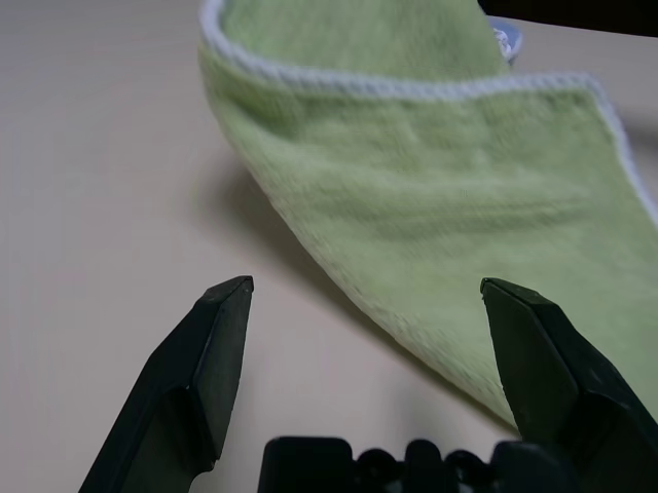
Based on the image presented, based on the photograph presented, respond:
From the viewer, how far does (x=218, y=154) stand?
11.03 inches

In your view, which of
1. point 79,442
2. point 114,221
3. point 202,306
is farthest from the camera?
point 114,221

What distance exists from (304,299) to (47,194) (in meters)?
0.17

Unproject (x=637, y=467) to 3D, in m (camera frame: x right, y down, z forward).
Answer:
(0.049, 0.034, 0.063)

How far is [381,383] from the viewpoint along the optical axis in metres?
0.17

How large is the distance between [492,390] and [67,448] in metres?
0.16

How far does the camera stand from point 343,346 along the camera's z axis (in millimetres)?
175

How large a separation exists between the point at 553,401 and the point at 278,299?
132mm

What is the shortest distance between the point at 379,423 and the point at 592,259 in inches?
6.25

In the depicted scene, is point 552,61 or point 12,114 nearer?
point 12,114

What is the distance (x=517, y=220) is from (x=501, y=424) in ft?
0.38

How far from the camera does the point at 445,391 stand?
0.17 meters

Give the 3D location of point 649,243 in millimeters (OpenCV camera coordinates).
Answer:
(188, -4, 235)

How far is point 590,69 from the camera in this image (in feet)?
1.43

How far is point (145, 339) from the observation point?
0.17m

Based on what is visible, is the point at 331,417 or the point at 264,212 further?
the point at 264,212

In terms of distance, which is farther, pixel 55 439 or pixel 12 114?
pixel 12 114

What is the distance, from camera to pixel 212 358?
8.5 cm

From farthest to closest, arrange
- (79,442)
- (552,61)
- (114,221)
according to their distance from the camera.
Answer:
1. (552,61)
2. (114,221)
3. (79,442)

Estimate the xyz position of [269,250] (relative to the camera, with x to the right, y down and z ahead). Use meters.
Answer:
(-0.031, 0.000, 0.215)

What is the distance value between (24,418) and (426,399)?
152 millimetres

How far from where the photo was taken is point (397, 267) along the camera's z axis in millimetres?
200

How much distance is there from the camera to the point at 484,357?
0.569ft
